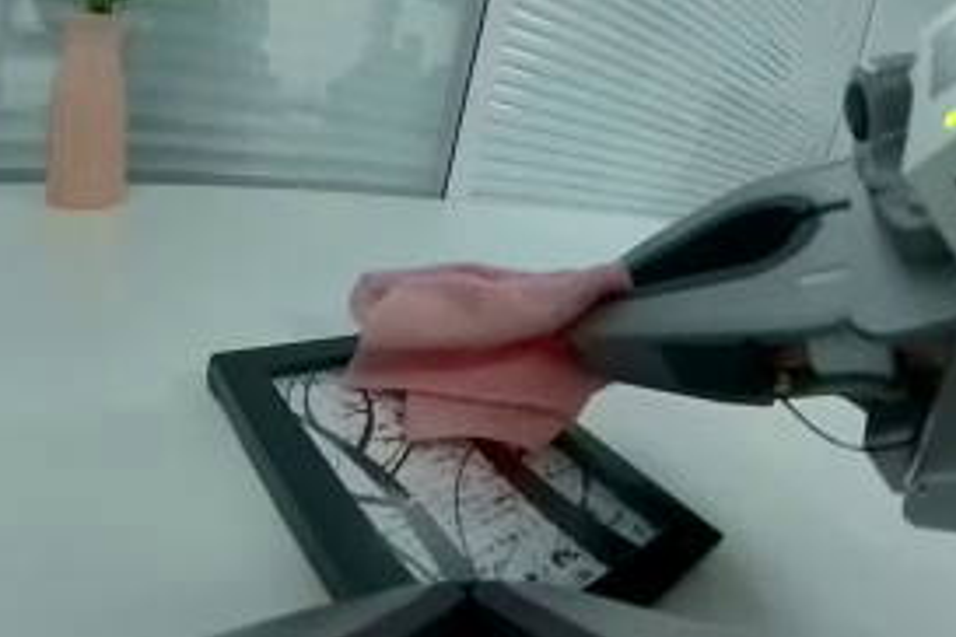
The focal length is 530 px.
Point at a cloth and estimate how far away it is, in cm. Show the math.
Location: (481, 358)
Edges: (488, 267), (488, 439)
Size in pixels = 439 − 267 = 172 px
Actual size ≈ 5.8 cm
Distance from the camera = focal length × actual size ÷ size in pixels = 530 × 5.8 ÷ 172 = 17.9 cm
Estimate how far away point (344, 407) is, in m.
0.179
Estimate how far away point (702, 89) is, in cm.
75.2
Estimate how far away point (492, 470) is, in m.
0.167
